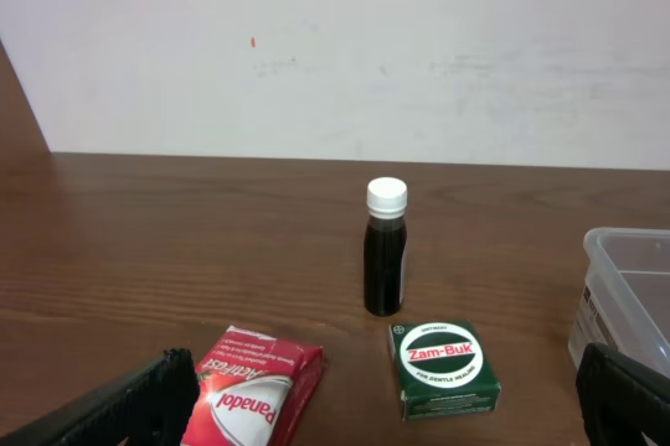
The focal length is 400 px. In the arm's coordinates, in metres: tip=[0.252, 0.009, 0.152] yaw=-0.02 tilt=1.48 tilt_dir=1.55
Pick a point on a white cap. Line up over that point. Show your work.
White cap: pixel (387, 190)
Going straight down, the gripper lands: below the image
Gap right in the image ≈ 0.009 m
Gap up in the image ≈ 0.197 m
Image right, in the arm's axes = (cos(yaw), sin(yaw)) = (cos(-0.02), sin(-0.02)) = (1.000, -0.020)
Image up, in the arm's axes = (-sin(yaw), cos(yaw)) = (0.020, 1.000)
Move = gap right · image right + gap up · image up = 0.009 · (1.000, -0.020) + 0.197 · (0.020, 1.000) = (0.013, 0.197) m
Goal = tip + move = (0.252, 0.009) + (0.013, 0.197) = (0.265, 0.206) m
Length of the move = √(0.013² + 0.197²) = 0.197 m
Lined up before moving (within 0.02 m)? 0.197 ≥ 0.02, so no
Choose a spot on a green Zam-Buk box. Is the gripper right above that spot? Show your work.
Green Zam-Buk box: pixel (451, 385)
Going straight down, the gripper lands: below the image
Gap right in the image ≈ 0.052 m
Gap up in the image ≈ 0.102 m
Image right, in the arm's axes = (cos(yaw), sin(yaw)) = (cos(-0.02), sin(-0.02)) = (1.000, -0.020)
Image up, in the arm's axes = (-sin(yaw), cos(yaw)) = (0.020, 1.000)
Move = gap right · image right + gap up · image up = 0.052 · (1.000, -0.020) + 0.102 · (0.020, 1.000) = (0.054, 0.101) m
Goal = tip + move = (0.252, 0.009) + (0.054, 0.101) = (0.306, 0.110) m
Length of the move = √(0.054² + 0.101²) = 0.115 m
Lined up (within 0.02 m)? 0.115 ≥ 0.02, so no
